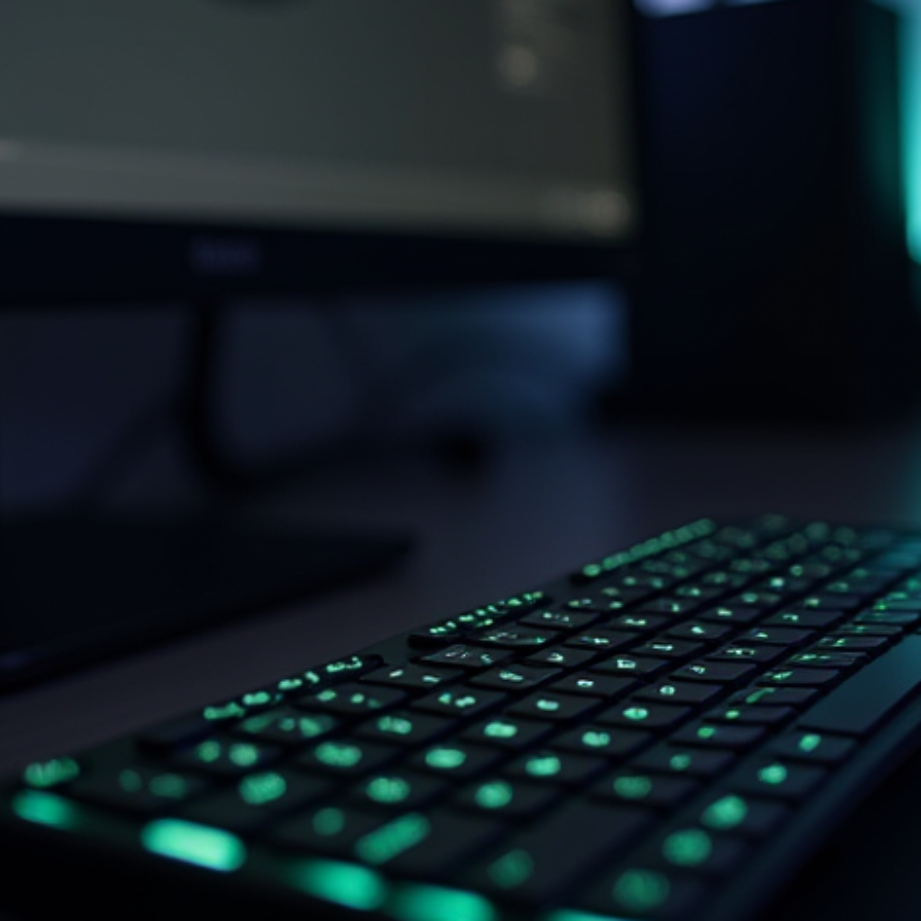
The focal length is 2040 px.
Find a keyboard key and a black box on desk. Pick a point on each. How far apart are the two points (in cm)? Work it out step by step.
Keyboard key: at (561, 849), depth ≈ 36.7 cm
Black box on desk: at (772, 213), depth ≈ 119.6 cm
Offset in the image plane ≈ 17.9 cm
Depth offset = 119.6 − 36.7 = 82.9 cm
Distance = √(offset in the image plane² + depth offset²) = √(17.9² + 82.9²) = 84.8 cm
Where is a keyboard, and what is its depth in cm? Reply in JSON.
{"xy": [532, 764], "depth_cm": 39.8}
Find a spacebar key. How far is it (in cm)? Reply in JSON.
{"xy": [883, 684], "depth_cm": 45.7}
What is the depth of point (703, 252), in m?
1.222
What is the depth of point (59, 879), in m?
0.376
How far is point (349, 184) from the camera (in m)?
0.768
